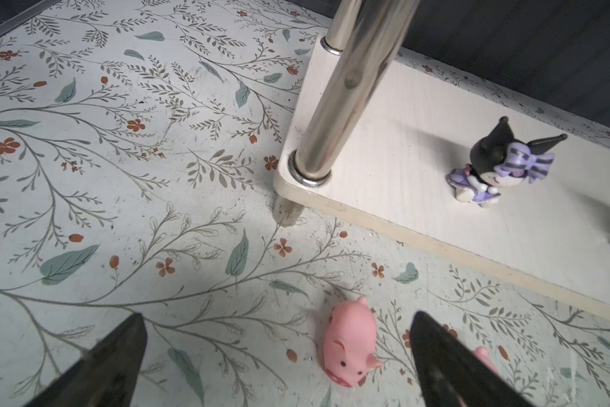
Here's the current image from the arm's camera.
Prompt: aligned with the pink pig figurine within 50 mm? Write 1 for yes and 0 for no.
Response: 0

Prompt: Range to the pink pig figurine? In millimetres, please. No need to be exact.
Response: 170 mm

